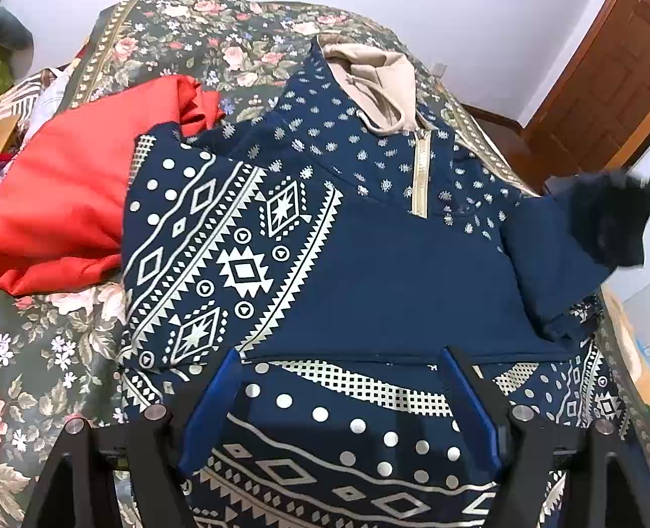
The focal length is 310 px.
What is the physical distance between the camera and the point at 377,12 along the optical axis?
1.08 metres

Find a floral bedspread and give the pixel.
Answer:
[37, 373]

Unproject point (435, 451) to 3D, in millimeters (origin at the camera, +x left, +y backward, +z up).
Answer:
(-58, -135, -100)

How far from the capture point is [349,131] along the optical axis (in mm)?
281

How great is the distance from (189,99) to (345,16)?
0.52 m

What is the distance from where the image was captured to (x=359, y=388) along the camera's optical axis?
0.16 m

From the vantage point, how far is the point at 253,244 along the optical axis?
0.690ft

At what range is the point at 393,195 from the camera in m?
0.26

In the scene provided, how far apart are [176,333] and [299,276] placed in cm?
9.0

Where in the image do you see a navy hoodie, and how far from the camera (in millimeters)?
[388, 272], 223 millimeters

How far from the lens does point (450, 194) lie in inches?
10.51

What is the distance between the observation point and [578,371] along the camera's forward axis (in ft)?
0.69

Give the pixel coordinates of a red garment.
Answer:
(67, 207)

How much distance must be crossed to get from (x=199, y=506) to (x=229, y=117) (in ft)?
1.20

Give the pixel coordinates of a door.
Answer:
(631,70)

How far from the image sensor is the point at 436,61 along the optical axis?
1.36 meters

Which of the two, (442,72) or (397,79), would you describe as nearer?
(397,79)

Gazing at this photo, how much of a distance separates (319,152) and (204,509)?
0.27 m

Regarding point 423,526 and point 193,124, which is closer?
point 423,526

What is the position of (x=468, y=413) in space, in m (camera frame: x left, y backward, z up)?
(-0.043, -0.078, -0.045)
